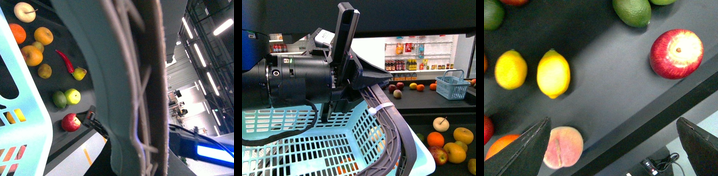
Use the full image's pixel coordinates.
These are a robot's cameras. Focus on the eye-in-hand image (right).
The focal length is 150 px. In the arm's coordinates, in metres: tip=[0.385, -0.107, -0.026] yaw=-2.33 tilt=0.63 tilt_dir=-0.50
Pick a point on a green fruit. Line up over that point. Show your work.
Green fruit: pixel (632, 12)
Spot straight below the gripper: (622, 108)
Gap right in the picture: about 0.020 m
Gap up in the picture: about 0.178 m
Picture right, in the arm's axes = (cos(yaw), sin(yaw)) = (cos(-2.33), sin(-2.33)) = (-0.688, -0.725)
Picture up, in the arm's axes = (-sin(yaw), cos(yaw)) = (0.725, -0.688)
Move = gap right * picture right + gap up * picture up = 0.020 * (-0.688, -0.725) + 0.178 * (0.725, -0.688) = (0.115, -0.137) m
Goal = tip + move = (0.385, -0.107) + (0.115, -0.137) = (0.500, -0.244) m
Distance to move = sqrt(0.115^2 + (-0.137)^2) = 0.179 m
Lined up before the move (within 0.02 m)? 0.179 >= 0.02, so no
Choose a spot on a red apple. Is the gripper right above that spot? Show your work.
Red apple: pixel (676, 54)
Spot straight below the gripper: (622, 108)
Gap right in the picture: about 0.084 m
Gap up in the picture: about 0.088 m
Picture right, in the arm's axes = (cos(yaw), sin(yaw)) = (cos(-2.33), sin(-2.33)) = (-0.688, -0.725)
Picture up, in the arm's axes = (-sin(yaw), cos(yaw)) = (0.725, -0.688)
Move = gap right * picture right + gap up * picture up = 0.084 * (-0.688, -0.725) + 0.088 * (0.725, -0.688) = (0.006, -0.121) m
Goal = tip + move = (0.385, -0.107) + (0.006, -0.121) = (0.391, -0.228) m
Distance to move = sqrt(0.006^2 + (-0.121)^2) = 0.121 m
Lined up (within 0.02 m)? 0.121 >= 0.02, so no
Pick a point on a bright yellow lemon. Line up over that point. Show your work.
Bright yellow lemon: pixel (553, 73)
Spot straight below the gripper: (622, 108)
Gap right in the picture: about -0.126 m
Gap up in the picture: about 0.066 m
Picture right, in the arm's axes = (cos(yaw), sin(yaw)) = (cos(-2.33), sin(-2.33)) = (-0.688, -0.725)
Picture up, in the arm's axes = (-sin(yaw), cos(yaw)) = (0.725, -0.688)
Move = gap right * picture right + gap up * picture up = -0.126 * (-0.688, -0.725) + 0.066 * (0.725, -0.688) = (0.135, 0.046) m
Goal = tip + move = (0.385, -0.107) + (0.135, 0.046) = (0.520, -0.061) m
Distance to move = sqrt(0.135^2 + 0.046^2) = 0.143 m
Lined up before the move (within 0.02 m)? 0.143 >= 0.02, so no
